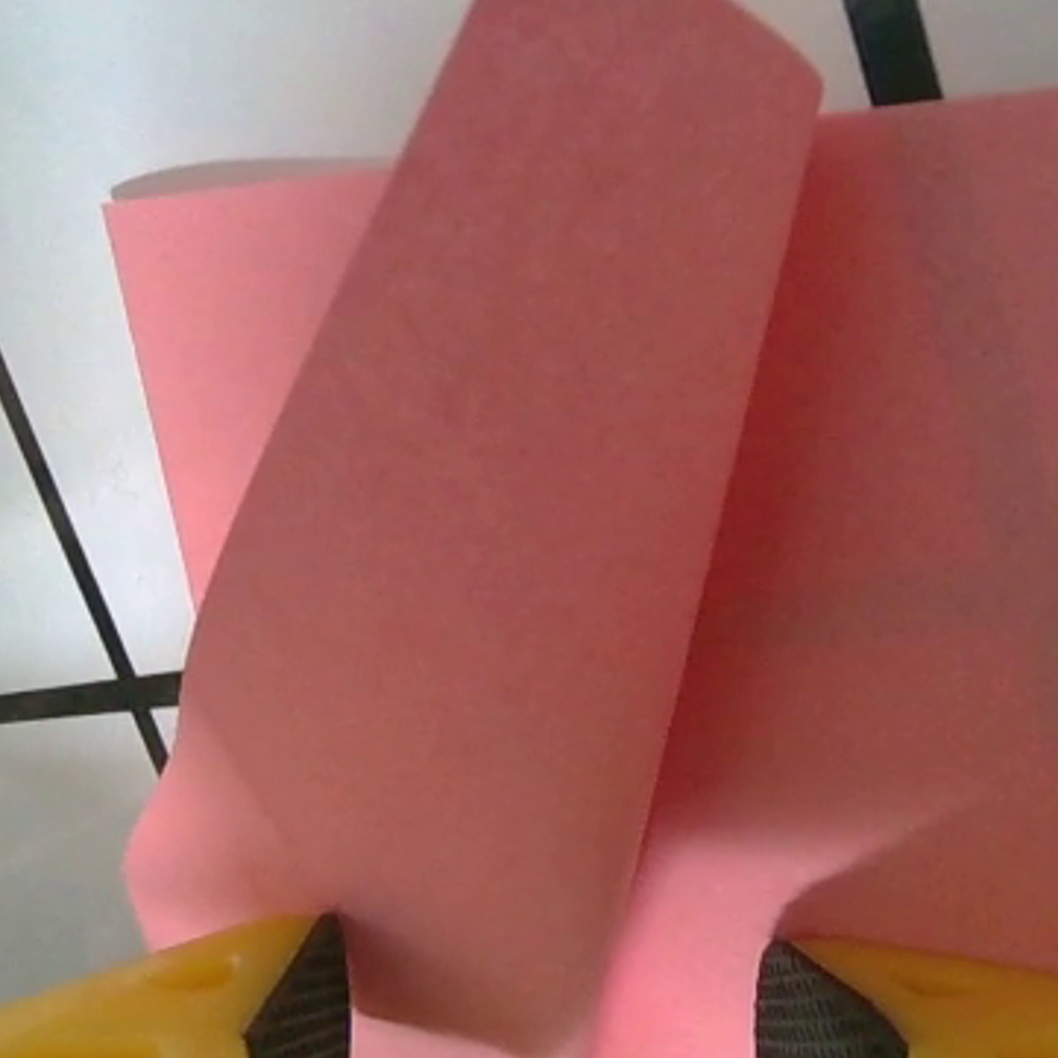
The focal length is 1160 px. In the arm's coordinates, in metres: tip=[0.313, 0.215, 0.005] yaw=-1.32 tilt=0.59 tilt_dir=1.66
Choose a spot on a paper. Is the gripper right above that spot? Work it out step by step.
Paper: at (983, 696)
Spot straight below the gripper: (581, 967)
Error right in the picture ≈ 0.028 m
Error up in the picture ≈ 0.034 m
Picture right, in the arm's axes = (cos(yaw), sin(yaw)) = (cos(-1.32), sin(-1.32)) = (0.248, -0.969)
Picture up, in the arm's axes = (-sin(yaw), cos(yaw)) = (0.969, 0.248)
Move = error right × picture right + error up × picture up = 0.028 × (0.248, -0.969) + 0.034 × (0.969, 0.248) = (0.040, -0.019) m
Goal = tip + move = (0.313, 0.215) + (0.040, -0.019) = (0.353, 0.196) m
Length of the move = √(0.040² + (-0.019)²) = 0.044 m
Lined up (within 0.02 m)? 0.044 ≥ 0.02, so no
